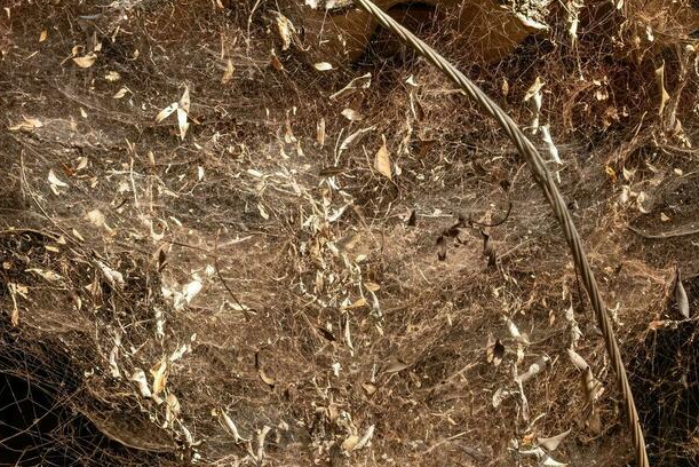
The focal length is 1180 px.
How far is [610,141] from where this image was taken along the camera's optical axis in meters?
2.84

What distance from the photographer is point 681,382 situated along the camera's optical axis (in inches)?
121

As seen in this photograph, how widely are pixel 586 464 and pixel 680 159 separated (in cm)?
77

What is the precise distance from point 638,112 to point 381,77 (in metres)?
0.62

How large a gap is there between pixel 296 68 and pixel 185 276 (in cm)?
54

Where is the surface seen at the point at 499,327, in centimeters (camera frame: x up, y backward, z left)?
(-22, -273, -35)

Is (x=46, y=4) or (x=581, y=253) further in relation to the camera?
(x=46, y=4)

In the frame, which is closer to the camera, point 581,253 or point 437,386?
point 581,253

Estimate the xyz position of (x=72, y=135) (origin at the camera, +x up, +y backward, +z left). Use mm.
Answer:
(226, -2715, 640)

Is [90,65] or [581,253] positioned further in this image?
[90,65]

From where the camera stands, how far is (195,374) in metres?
2.67

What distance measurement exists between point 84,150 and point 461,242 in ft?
2.96

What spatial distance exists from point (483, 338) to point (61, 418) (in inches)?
47.8

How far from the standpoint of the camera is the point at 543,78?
2779mm

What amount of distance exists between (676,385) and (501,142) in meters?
0.88

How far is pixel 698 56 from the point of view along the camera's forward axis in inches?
108

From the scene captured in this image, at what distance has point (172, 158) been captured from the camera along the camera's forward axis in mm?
2726

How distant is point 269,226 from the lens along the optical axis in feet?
8.89

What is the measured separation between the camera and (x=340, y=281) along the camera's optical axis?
2.61 m

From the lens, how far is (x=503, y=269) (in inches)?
107

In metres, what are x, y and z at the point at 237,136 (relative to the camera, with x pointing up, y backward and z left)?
(0.23, -2.75, 0.26)
